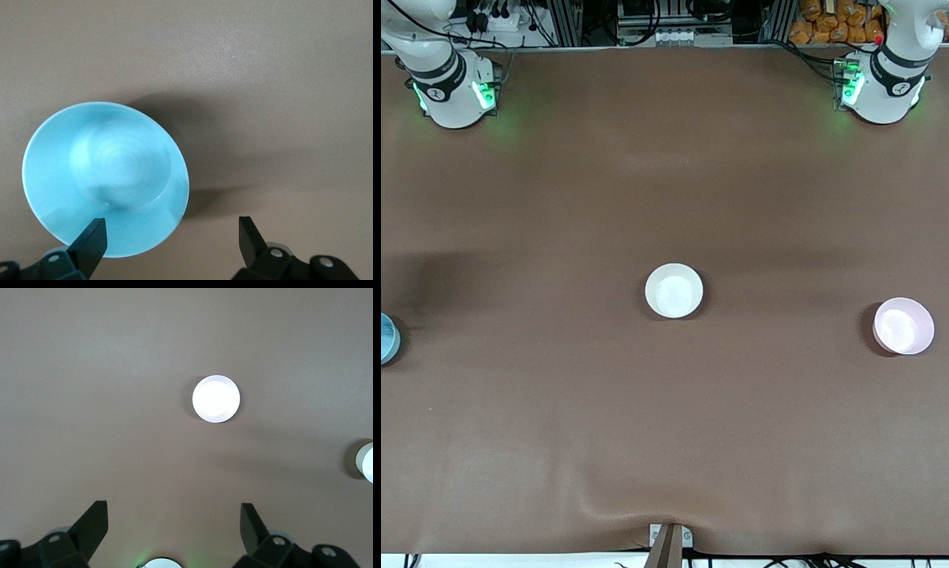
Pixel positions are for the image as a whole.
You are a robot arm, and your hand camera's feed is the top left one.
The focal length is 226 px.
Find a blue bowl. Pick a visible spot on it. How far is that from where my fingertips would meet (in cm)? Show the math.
Where the fingertips would meet: pixel (173, 223), depth ≈ 16.4 cm
Blue bowl: pixel (105, 178), depth ≈ 20.0 cm
Ahead = object depth − fingertip depth = 20.0 − 16.4 = 3.6 cm
Right of the fingertips ≈ -6.3 cm
Down from the fingertips ≈ -2.7 cm
Straight-line distance = √(ahead² + right² + down²) = √(3.6² + (-6.3)² + (-2.7)²) = 7.7 cm
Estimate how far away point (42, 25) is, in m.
0.178
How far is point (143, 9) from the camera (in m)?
0.173
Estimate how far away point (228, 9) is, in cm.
17.1
